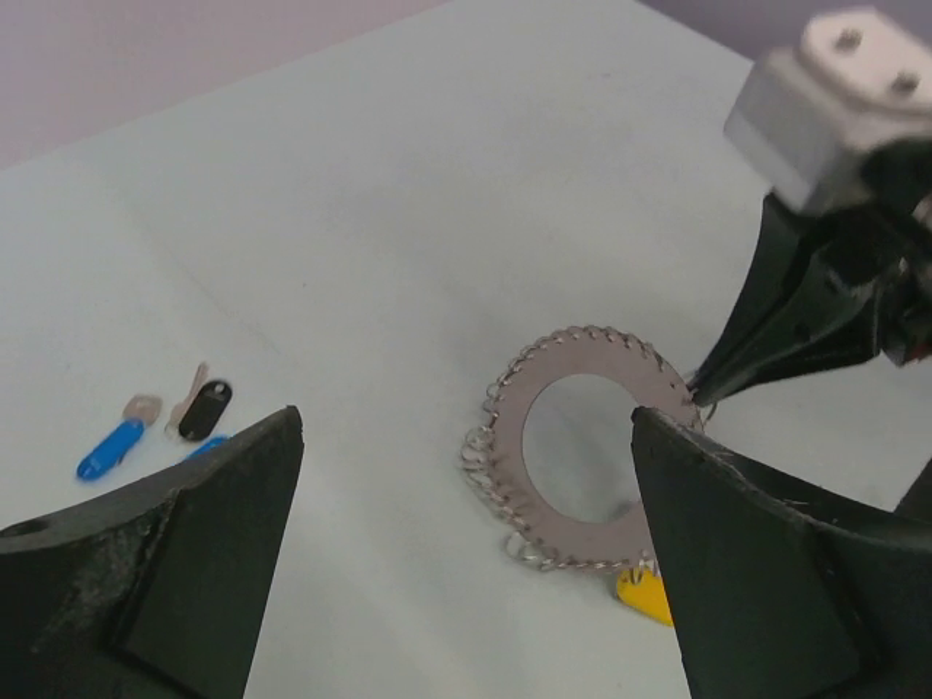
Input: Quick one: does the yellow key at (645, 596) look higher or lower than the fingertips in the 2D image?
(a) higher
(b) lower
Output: b
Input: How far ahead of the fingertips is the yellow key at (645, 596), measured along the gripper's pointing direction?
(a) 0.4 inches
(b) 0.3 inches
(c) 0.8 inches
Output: c
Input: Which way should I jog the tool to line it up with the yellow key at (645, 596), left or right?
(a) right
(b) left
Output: a
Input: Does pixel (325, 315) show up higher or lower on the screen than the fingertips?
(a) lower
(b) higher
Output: b
